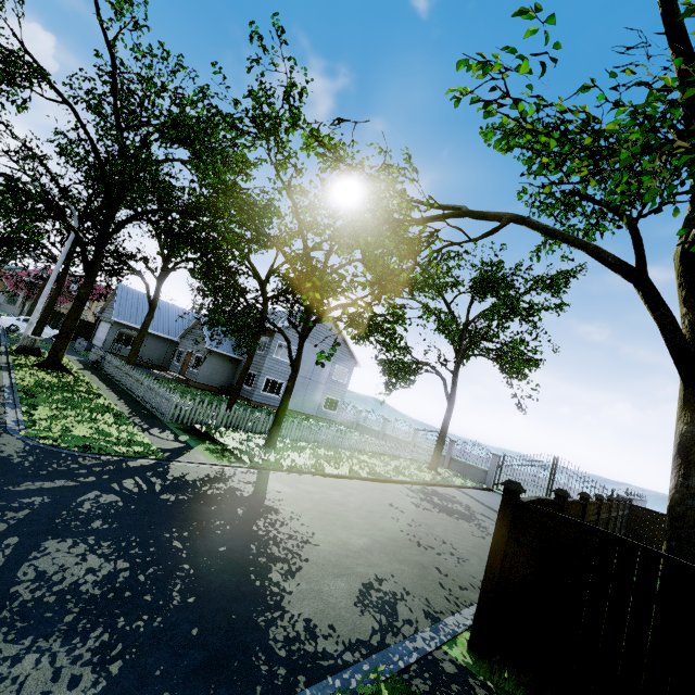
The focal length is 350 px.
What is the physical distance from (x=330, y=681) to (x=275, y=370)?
83.0 ft

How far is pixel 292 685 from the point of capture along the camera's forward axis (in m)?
3.39

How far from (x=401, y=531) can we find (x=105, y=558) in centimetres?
682

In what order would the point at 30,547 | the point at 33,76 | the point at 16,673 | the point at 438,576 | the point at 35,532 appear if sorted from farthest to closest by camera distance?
the point at 33,76
the point at 438,576
the point at 35,532
the point at 30,547
the point at 16,673

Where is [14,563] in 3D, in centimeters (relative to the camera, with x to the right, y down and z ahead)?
(-366, 237, 382)

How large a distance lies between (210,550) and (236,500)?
2.37m

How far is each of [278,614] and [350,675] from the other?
3.63ft

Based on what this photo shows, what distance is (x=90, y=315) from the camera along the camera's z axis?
63.0 metres

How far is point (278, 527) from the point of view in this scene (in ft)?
22.7

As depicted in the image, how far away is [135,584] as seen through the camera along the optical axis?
408 cm

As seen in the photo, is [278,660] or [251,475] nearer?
[278,660]

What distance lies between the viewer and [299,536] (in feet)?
22.3

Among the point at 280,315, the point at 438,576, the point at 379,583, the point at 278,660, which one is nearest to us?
the point at 278,660

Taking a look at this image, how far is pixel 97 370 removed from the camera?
20.3 meters

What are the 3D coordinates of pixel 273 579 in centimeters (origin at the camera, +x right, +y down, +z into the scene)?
(-109, 339, 508)

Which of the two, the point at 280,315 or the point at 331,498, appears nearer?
the point at 331,498

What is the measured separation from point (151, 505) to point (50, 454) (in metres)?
2.68

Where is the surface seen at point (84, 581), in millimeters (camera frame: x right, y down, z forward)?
(-2938, 2611, 3877)

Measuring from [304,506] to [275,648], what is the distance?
492cm

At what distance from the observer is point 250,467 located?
10562 millimetres

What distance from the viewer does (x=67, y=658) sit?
2953mm

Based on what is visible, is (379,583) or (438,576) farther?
(438,576)

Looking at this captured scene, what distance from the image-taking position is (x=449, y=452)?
2727 centimetres
